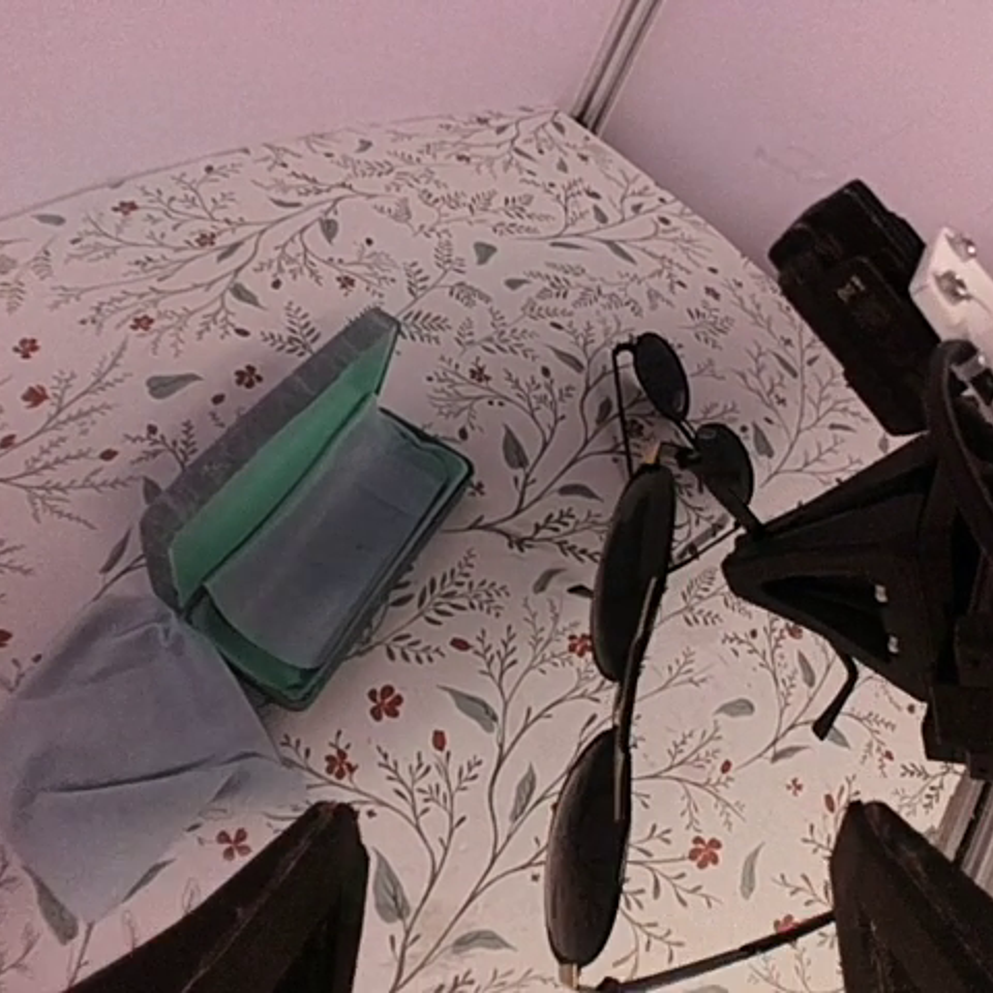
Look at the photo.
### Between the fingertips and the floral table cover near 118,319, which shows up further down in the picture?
the fingertips

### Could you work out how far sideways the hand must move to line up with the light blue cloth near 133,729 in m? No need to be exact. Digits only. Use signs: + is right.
-0.19

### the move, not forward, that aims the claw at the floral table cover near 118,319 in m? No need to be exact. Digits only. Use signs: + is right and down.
[-0.29, -0.03]

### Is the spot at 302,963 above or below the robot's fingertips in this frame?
below

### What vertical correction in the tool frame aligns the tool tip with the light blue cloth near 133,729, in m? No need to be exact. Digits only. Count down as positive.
0.11

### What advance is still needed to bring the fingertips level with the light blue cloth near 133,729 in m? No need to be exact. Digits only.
0.11

